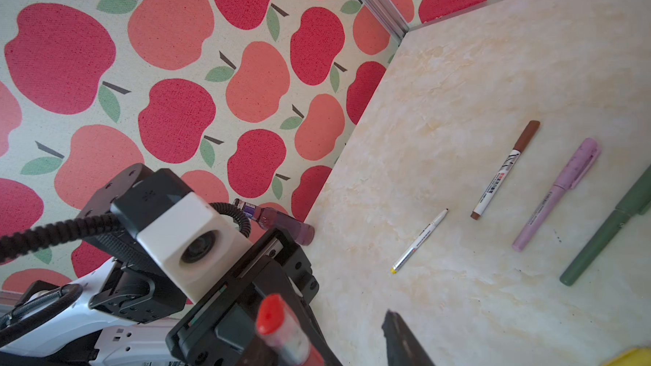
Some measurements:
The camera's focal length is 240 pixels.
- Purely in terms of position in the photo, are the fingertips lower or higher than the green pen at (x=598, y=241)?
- The fingertips are lower in the photo.
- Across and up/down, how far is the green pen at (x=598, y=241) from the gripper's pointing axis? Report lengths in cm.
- Go 25.6 centimeters right and 6.1 centimeters down.
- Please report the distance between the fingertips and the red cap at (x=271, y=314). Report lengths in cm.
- Something like 2.6 centimeters.
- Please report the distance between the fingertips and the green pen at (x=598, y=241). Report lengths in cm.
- Something like 29.0 centimeters.
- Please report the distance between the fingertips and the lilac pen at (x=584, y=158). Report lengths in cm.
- Something like 33.3 centimeters.
